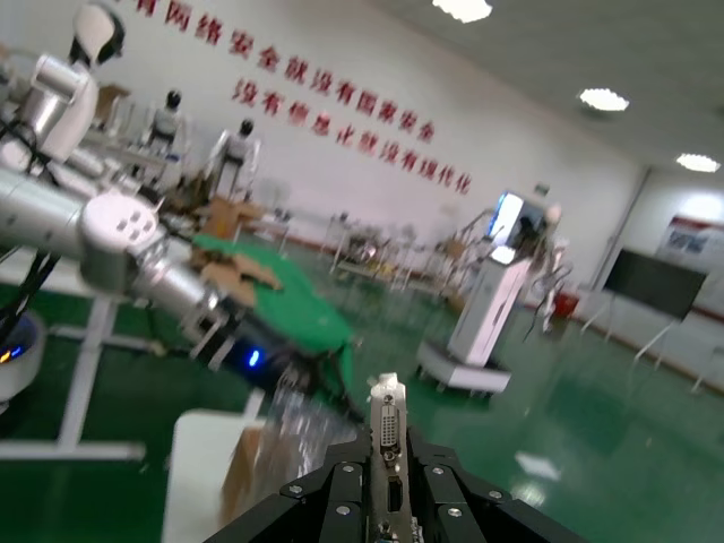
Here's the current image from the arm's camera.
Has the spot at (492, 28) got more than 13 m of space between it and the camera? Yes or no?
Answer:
no
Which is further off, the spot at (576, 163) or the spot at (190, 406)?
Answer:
spot at (576, 163)
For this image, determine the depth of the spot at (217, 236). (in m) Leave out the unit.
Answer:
3.53
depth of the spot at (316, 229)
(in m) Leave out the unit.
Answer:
7.32
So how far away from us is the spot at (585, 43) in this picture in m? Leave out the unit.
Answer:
5.43
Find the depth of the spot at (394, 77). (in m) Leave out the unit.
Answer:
7.08
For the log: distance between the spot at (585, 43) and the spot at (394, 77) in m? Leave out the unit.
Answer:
2.81
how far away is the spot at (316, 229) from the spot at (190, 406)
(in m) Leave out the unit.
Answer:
5.32
